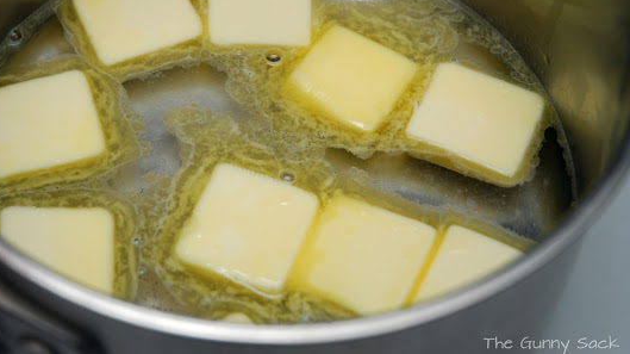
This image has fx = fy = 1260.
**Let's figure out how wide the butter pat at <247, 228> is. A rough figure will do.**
37 millimetres.

